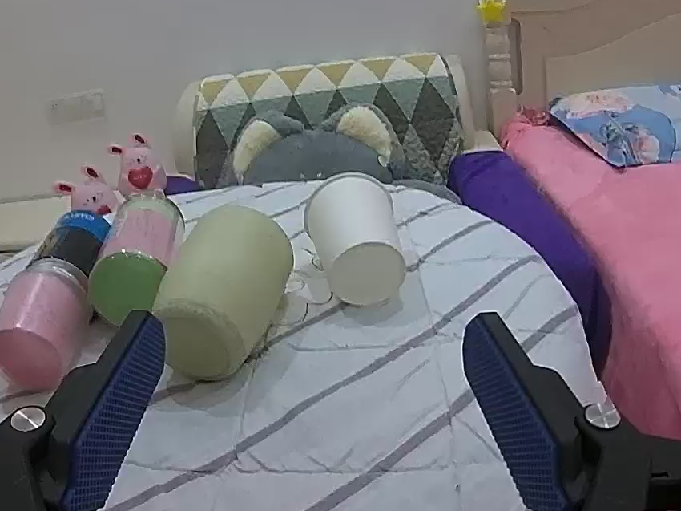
I'm about to grab the white paper cup @ column 349, row 219. How wide is it? Measure in inches. Roughly is fine. 2 in or so.
What's the camera's distance to the white paper cup @ column 349, row 219? Measure in inches. Roughly is fine. 13 in or so.
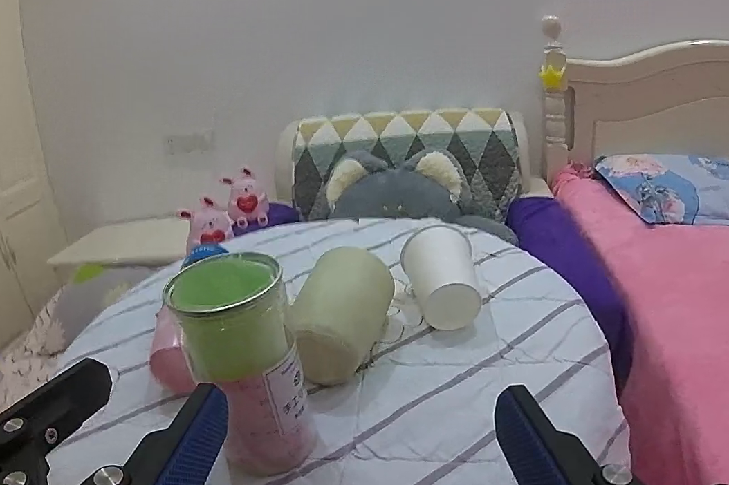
I'm about to grab the white cup @ column 438, row 264. How wide is it? Measure in inches. Roughly is fine. 2 in or so.
What's the camera's distance to the green-lined cup @ column 211, row 291? Measure in inches. Roughly is fine. 9 in or so.
